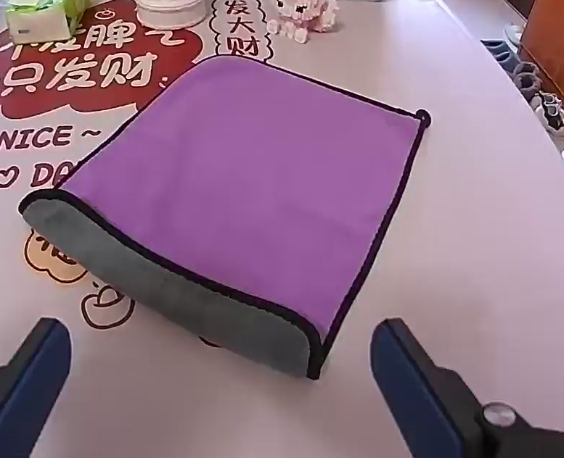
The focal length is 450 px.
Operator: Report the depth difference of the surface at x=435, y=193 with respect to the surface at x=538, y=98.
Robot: -1.33 metres
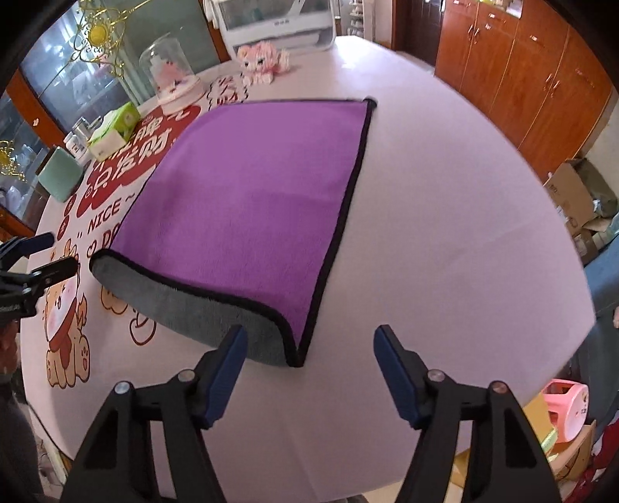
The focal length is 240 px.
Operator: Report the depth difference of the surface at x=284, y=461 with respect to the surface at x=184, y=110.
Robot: -0.21 metres
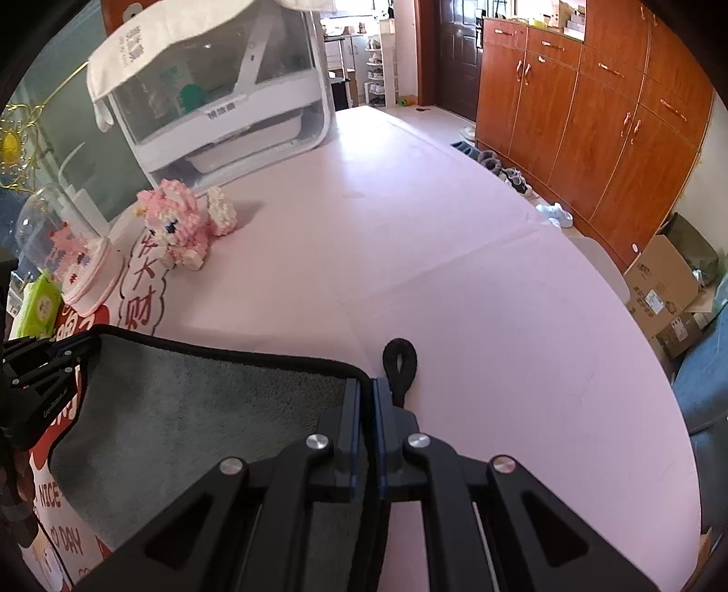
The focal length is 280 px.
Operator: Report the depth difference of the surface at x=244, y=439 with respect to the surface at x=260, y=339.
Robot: -0.04 metres
